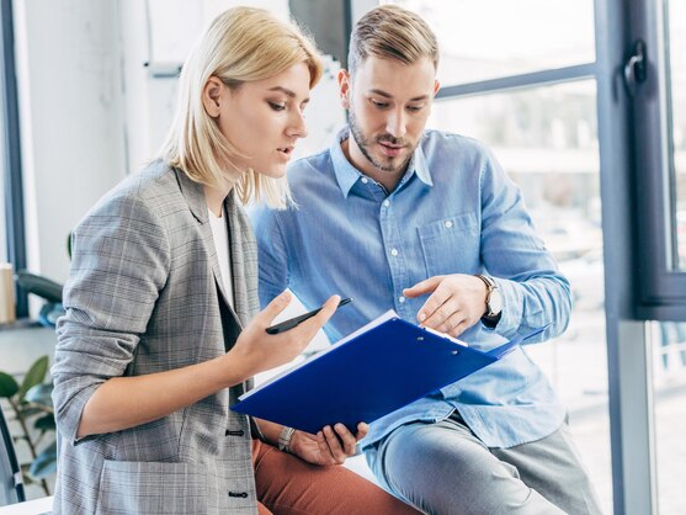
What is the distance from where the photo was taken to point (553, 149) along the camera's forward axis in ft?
7.50

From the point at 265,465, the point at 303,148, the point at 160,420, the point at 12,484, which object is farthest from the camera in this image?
the point at 303,148

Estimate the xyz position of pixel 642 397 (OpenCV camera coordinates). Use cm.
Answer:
(73, 34, 210)

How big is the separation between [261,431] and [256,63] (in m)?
0.62

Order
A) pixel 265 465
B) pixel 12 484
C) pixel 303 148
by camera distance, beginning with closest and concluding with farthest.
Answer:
1. pixel 265 465
2. pixel 12 484
3. pixel 303 148

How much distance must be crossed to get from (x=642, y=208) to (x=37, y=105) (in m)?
2.05

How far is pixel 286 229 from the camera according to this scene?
161cm

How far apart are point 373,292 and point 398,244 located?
0.10m

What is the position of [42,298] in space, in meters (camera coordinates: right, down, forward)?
(-1.01, 0.14, 2.85)

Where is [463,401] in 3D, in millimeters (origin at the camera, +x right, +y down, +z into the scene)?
(218, 259, 1546)

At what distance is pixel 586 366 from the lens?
2.25m

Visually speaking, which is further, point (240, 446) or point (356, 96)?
point (356, 96)

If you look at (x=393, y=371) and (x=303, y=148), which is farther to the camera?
(x=303, y=148)

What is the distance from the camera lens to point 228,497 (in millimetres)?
1214

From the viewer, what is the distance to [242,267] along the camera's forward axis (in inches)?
52.7

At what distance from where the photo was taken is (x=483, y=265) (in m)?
1.67

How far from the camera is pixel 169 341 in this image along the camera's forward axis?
1181 millimetres

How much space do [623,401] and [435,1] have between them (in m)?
1.31

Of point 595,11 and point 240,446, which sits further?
point 595,11

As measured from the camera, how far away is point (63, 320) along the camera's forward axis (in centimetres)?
116

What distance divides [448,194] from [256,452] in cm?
60

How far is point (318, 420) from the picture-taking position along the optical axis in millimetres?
1314

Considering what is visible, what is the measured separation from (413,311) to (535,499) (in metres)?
0.40
